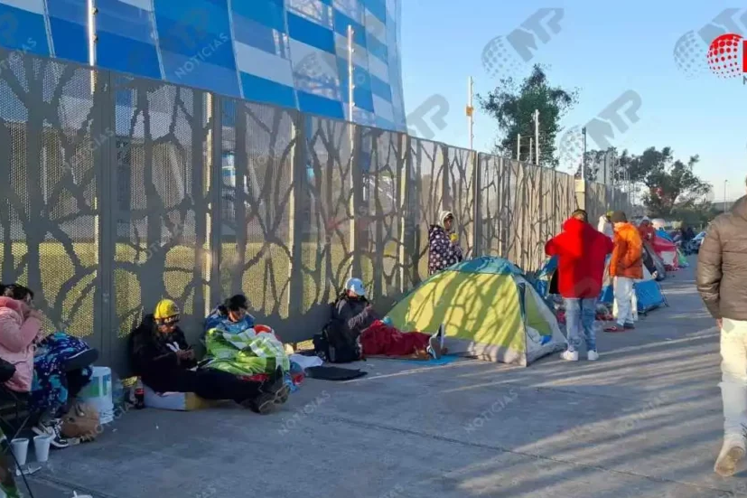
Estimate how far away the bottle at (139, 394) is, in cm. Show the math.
Opposite edges: (139, 380), (139, 408)
Physical size ≈ 23.7 cm
Size in the image = 408 - 380 = 28 px
Focal length ≈ 760 px
Depth = focal length * physical size / size in the image = 760 * 23.7 / 28 = 643.3 cm
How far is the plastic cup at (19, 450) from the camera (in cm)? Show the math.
Opposite edges: (23, 437), (19, 465)
Physical size ≈ 17.2 cm
Size in the image = sqrt((23 - 19)^2 + (465 - 437)^2) = 28 px
Depth = focal length * physical size / size in the image = 760 * 17.2 / 28 = 466.9 cm
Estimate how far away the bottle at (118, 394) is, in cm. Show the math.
Opposite edges: (116, 378), (117, 415)
Physical size ≈ 30.0 cm
Size in the image = sqrt((117 - 116)^2 + (415 - 378)^2) = 37 px
Depth = focal length * physical size / size in the image = 760 * 30.0 / 37 = 616.2 cm
